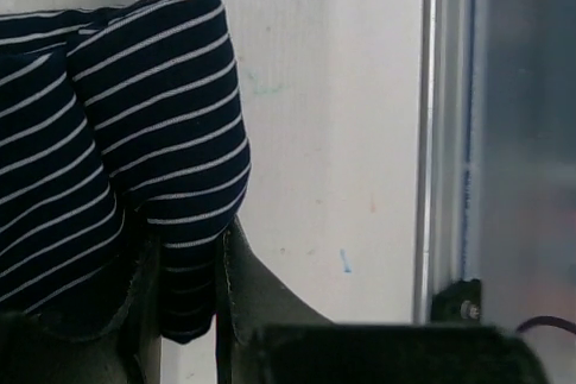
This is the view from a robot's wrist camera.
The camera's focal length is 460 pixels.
Of the gripper's left or right sides in the wrist camera view, which one lacks the striped underwear seen at x=1, y=142?
right
Turn this photo upside down. Is the gripper then to the right or left of the striped underwear seen at x=1, y=142?
left
Would the right arm have the shorter reach to the cloth seen at x=151, y=68, if arms stood at the photo's left and right edges?
no
